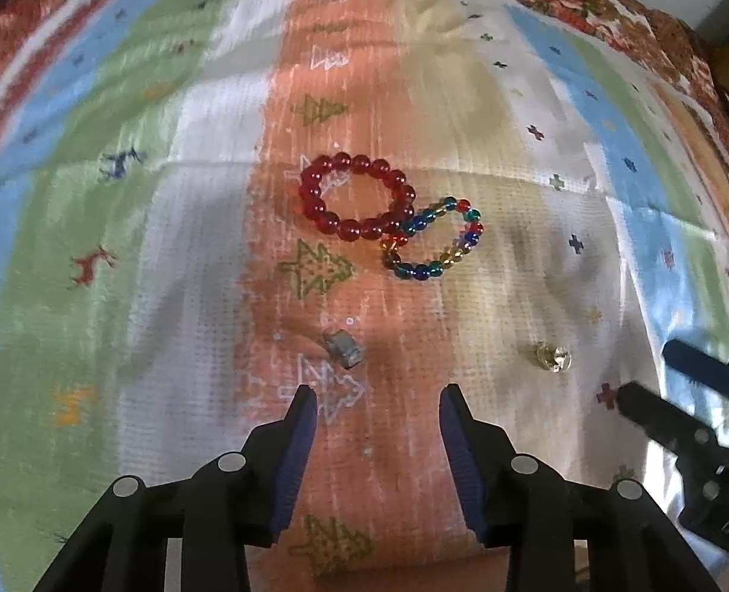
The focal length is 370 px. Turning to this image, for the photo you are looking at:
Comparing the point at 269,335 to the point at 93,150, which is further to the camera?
the point at 93,150

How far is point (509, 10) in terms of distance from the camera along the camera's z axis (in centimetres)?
40.7

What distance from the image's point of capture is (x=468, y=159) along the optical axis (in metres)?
0.254

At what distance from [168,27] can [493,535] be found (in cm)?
46.6

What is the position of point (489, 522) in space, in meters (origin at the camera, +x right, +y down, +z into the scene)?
(0.026, 0.047, 0.062)

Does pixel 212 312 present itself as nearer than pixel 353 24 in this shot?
Yes

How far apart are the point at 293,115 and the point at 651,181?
1.278 feet

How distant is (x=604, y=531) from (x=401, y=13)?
473 mm

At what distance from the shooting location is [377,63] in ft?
0.937

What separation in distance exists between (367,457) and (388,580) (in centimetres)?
7.0

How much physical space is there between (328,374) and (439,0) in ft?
1.620

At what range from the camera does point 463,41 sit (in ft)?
1.087

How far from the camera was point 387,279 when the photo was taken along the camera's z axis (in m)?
0.209

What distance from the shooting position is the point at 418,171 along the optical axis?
0.243 m

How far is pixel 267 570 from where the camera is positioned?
0.137 m

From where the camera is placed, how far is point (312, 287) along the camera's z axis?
19.9 cm

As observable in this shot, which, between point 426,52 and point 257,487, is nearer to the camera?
point 257,487

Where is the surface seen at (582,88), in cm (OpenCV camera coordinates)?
(27.3, -26.7, 35.0)

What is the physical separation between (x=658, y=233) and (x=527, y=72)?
0.226 metres

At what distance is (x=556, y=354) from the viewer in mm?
209

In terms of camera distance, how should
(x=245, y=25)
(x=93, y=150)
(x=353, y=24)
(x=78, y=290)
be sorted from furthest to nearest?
(x=353, y=24) > (x=245, y=25) > (x=93, y=150) > (x=78, y=290)

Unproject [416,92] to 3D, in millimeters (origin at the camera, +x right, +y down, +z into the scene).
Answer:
(43, -175, 277)

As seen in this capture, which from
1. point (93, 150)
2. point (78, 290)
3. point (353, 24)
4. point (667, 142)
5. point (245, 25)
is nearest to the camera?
point (78, 290)
